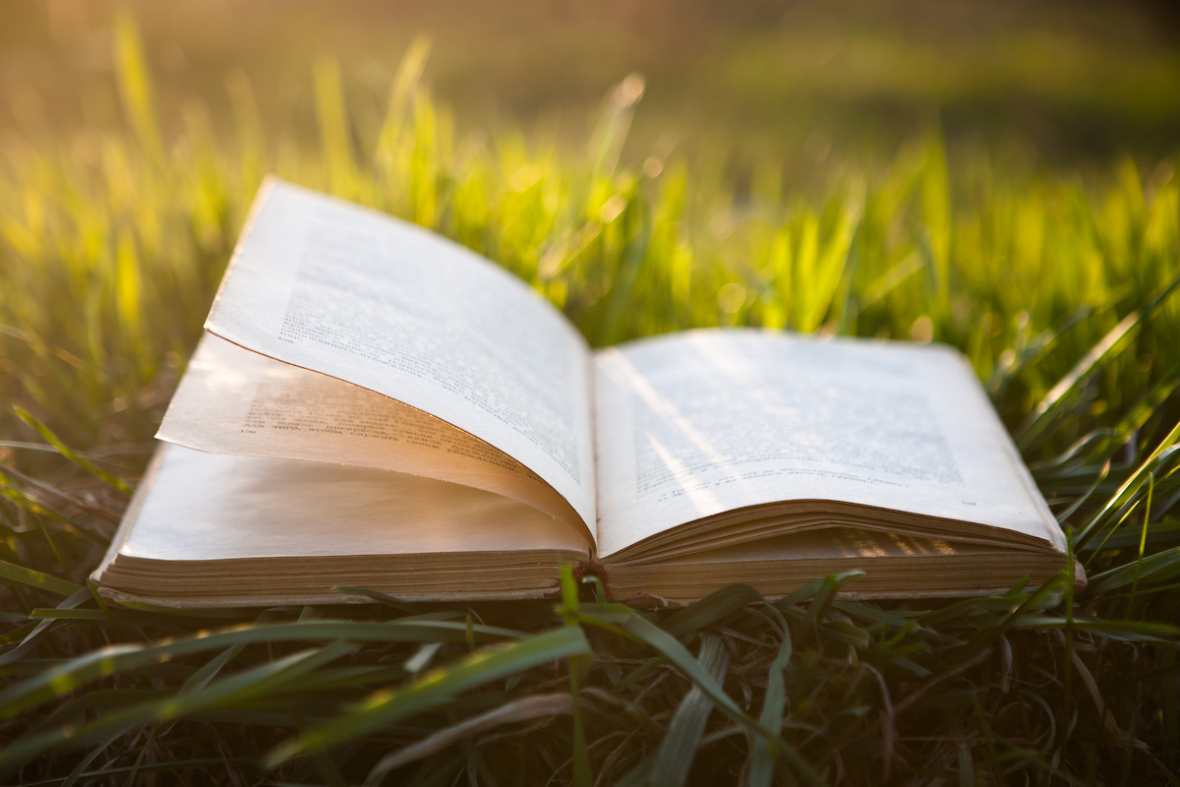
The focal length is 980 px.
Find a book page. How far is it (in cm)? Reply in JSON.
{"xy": [320, 514], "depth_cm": 27.5}
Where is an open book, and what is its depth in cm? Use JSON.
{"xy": [548, 442], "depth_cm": 28.5}
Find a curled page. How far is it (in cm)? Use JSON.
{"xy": [332, 426], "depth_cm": 27.3}
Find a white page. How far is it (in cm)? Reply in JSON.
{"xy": [798, 432], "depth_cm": 30.4}
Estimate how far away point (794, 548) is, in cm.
27.2
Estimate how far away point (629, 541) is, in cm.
26.7
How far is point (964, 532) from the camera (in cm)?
27.0
